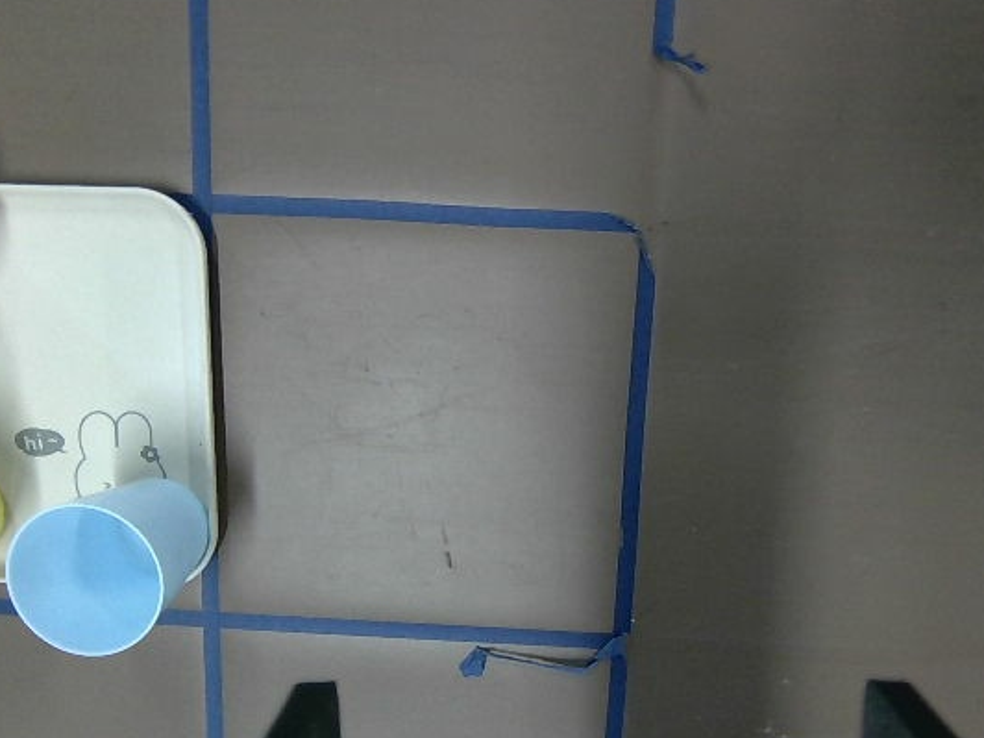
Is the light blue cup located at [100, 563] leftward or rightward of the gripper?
left

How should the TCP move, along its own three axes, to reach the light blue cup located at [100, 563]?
left: 10.1 inches, down: 2.8 inches, forward: 11.8 inches

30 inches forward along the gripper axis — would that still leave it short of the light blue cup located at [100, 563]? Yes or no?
no

